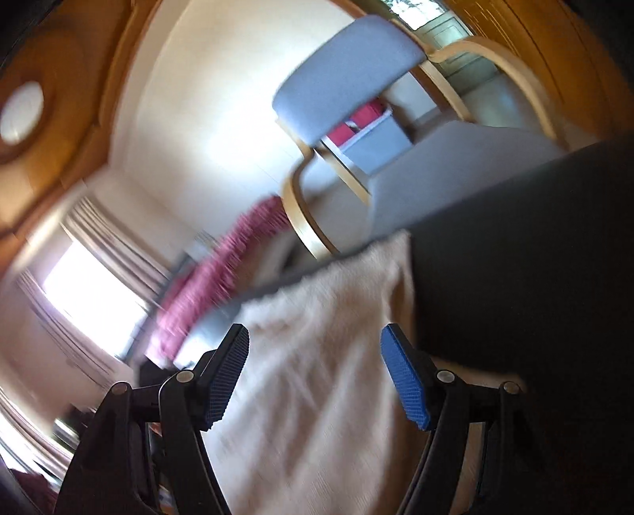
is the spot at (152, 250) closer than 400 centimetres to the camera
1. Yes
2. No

1. Yes

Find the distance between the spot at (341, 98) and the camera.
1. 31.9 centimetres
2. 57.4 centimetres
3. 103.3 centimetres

2. 57.4 centimetres

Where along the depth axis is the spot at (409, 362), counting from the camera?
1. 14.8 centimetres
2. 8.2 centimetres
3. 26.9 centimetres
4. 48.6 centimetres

2. 8.2 centimetres

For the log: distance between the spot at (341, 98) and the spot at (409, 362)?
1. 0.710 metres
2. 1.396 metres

1. 0.710 metres

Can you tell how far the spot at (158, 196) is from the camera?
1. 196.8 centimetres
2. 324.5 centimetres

2. 324.5 centimetres

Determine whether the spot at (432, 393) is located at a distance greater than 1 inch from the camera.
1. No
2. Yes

2. Yes

